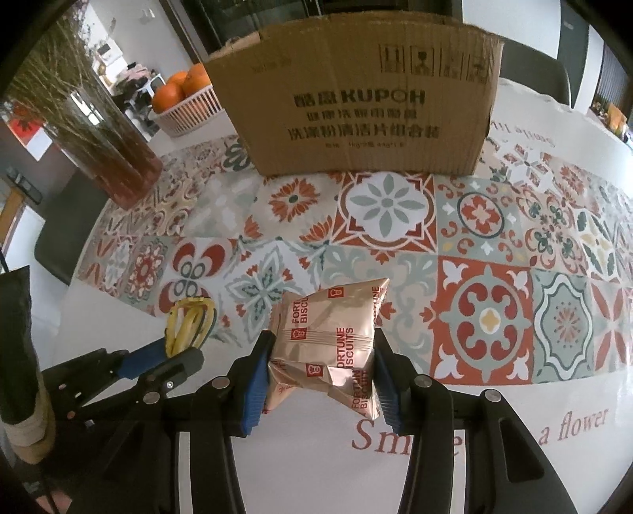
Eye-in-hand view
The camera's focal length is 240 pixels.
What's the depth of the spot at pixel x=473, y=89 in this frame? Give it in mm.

114

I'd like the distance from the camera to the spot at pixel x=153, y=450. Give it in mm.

42

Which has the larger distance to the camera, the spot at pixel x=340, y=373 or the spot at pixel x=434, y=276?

spot at pixel x=434, y=276

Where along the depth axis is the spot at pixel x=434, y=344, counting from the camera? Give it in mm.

155

